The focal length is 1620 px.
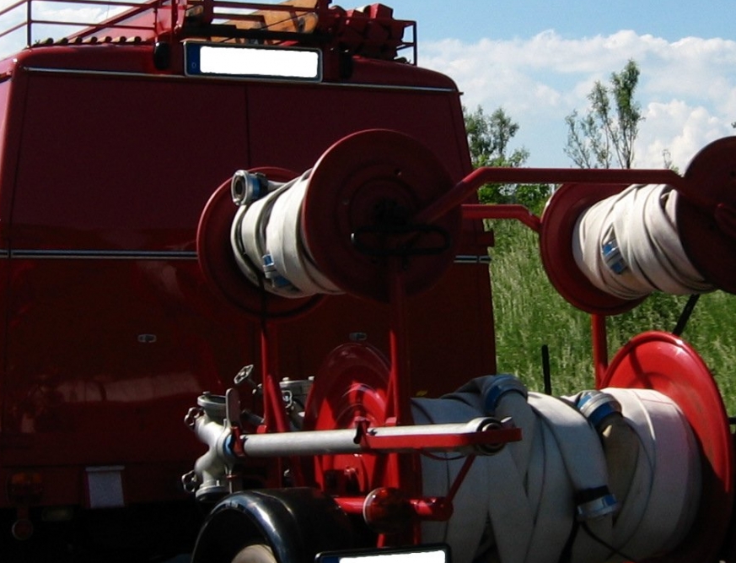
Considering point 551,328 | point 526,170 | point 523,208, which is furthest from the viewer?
point 551,328

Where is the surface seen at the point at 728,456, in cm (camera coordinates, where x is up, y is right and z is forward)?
(-57, 117, 531)

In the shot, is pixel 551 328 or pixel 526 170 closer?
pixel 526 170

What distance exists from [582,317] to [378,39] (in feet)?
36.9

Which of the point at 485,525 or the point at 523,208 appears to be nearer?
the point at 485,525

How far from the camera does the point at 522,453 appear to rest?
5.21 meters

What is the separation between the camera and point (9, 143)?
261 inches

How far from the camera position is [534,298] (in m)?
18.9

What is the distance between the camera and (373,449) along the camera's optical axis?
186 inches

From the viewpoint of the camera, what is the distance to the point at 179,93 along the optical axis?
6.95 meters

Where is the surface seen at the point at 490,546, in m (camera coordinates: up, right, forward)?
(-0.85, 0.39, 5.21)

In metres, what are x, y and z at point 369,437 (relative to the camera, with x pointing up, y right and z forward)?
(-0.46, 0.00, 4.76)

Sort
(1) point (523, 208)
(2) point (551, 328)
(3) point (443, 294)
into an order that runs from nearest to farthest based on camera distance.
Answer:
(1) point (523, 208), (3) point (443, 294), (2) point (551, 328)

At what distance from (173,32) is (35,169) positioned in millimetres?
873

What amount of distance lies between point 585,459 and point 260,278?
1445 millimetres

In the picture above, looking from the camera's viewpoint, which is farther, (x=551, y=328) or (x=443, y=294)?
(x=551, y=328)

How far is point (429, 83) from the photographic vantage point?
7.61 m

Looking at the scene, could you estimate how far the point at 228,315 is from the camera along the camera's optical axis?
688cm

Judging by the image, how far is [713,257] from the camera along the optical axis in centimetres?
526

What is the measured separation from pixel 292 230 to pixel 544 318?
13.5 metres

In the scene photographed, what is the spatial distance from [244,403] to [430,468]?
1.78 metres

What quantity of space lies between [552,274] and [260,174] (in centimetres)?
118

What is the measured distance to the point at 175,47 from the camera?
6967 millimetres
